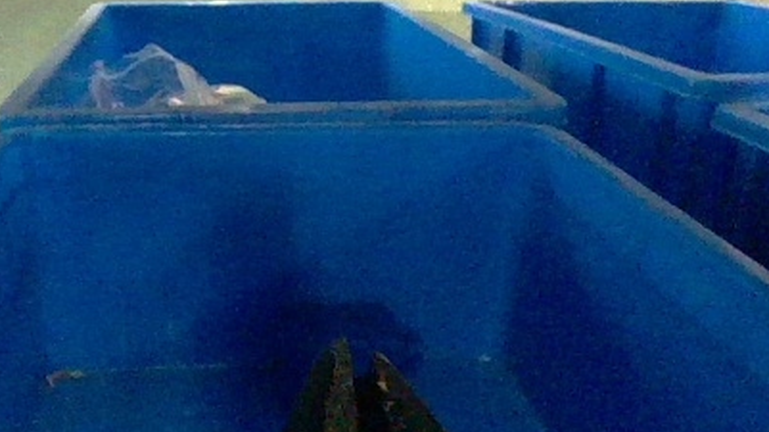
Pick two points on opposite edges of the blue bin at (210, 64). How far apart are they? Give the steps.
Real size ≈ 34.2 cm
Endpoints: (40, 66), (493, 61)
Size in the image = √((493 − 40)² + (66 − 61)²) = 453 px
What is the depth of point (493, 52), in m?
0.855
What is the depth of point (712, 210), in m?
0.505
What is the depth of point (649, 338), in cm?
33.7
